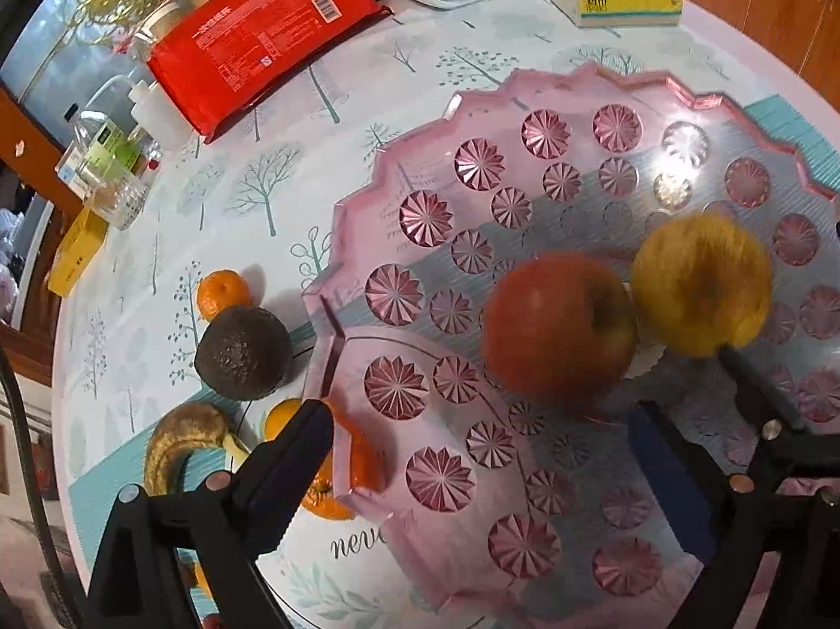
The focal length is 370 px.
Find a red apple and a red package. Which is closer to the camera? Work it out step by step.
Red apple: at (560, 335), depth ≈ 13.1 cm
Red package: at (227, 54), depth ≈ 27.7 cm
Depths: 13.1 < 27.7
Closer: red apple
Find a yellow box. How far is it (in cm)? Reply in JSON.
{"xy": [586, 5], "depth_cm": 27.3}
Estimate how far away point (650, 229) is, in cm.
19.4
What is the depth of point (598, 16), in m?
0.285
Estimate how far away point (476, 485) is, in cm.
13.5
